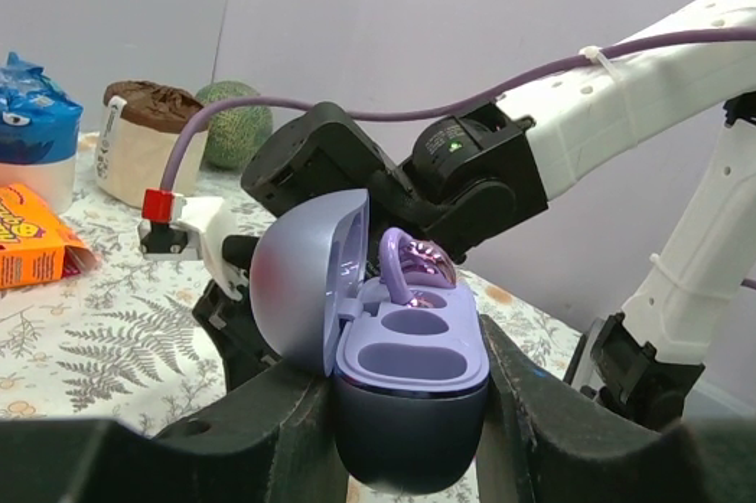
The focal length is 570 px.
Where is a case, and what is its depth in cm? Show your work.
Pixel: (406, 366)
Edge pixels: (299, 206), (465, 470)
Size in the image = √((465 − 299)² + (470 − 206)²) = 312 px
Real size ≈ 5.6 cm
Depth = focal length × real size ÷ size in the image = 570 × 5.6 ÷ 312 = 10.2 cm
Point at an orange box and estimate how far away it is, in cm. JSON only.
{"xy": [20, 247], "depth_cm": 46.3}
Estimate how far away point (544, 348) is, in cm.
70.9
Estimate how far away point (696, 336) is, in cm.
45.9
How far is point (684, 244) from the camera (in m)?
0.441
